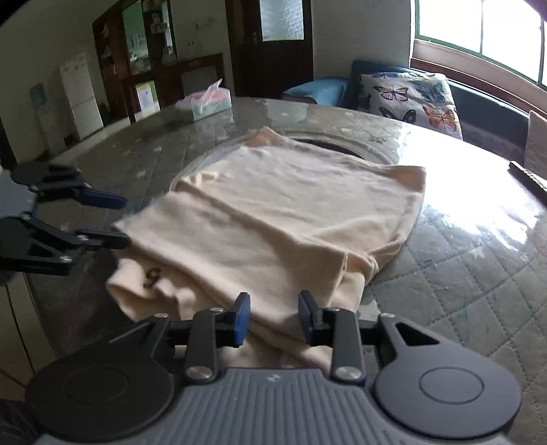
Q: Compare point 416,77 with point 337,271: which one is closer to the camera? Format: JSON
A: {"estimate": "point 337,271"}
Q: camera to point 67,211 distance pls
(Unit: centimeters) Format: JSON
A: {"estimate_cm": 32.0}
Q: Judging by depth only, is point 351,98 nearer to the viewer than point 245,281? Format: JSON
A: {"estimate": false}
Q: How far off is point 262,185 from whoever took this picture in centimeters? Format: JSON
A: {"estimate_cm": 31.5}
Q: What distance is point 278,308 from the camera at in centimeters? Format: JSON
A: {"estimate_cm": 17.1}
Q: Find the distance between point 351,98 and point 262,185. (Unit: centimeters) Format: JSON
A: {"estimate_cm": 156.2}
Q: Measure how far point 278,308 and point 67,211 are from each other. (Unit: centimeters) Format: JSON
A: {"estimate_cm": 39.0}
